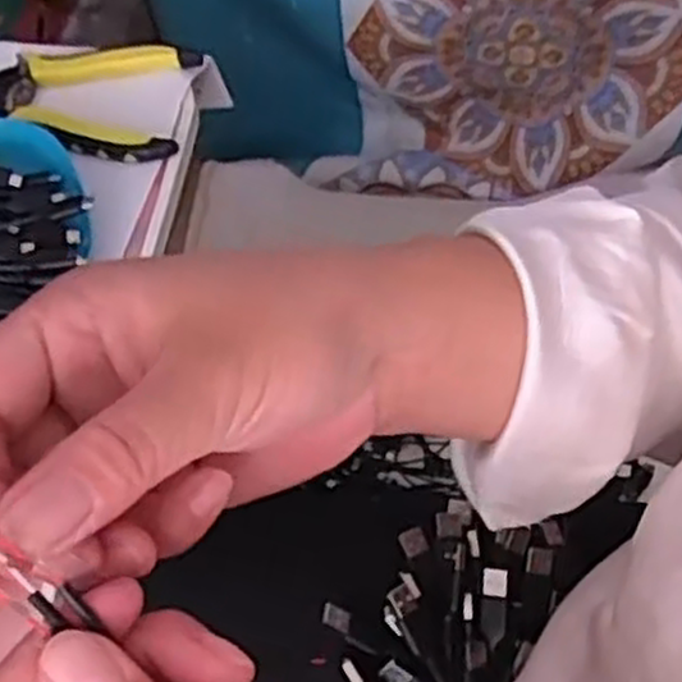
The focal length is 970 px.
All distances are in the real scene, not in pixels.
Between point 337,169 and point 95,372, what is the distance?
77.1cm

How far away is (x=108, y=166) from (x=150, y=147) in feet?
0.088

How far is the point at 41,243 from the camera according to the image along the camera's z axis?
0.509 meters

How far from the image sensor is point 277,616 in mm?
453

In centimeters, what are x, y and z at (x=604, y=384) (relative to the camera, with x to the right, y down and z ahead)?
(8.8, 1.5, 32.1)

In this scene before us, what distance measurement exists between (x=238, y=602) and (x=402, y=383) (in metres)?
0.215

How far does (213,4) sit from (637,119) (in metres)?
0.397

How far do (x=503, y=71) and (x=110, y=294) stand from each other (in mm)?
733

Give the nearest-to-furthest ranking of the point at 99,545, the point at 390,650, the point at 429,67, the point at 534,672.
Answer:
the point at 99,545, the point at 534,672, the point at 390,650, the point at 429,67

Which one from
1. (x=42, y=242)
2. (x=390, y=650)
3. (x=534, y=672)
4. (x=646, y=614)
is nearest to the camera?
(x=646, y=614)

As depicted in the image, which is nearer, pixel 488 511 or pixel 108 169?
pixel 488 511

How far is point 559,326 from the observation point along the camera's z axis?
1.027 ft

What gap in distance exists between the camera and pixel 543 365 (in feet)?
1.021

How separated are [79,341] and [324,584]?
0.249m

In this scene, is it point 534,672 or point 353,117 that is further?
point 353,117

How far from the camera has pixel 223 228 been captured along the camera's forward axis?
0.959 m

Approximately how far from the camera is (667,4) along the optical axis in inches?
31.96

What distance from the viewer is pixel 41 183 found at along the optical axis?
1.744 feet

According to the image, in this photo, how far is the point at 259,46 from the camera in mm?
944

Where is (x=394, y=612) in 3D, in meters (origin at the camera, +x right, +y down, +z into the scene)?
(0.024, 0.124, 0.435)

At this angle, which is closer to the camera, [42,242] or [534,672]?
[534,672]

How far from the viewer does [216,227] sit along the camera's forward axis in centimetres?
95.9

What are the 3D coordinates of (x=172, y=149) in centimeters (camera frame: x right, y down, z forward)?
(-9.5, -10.7, 55.8)
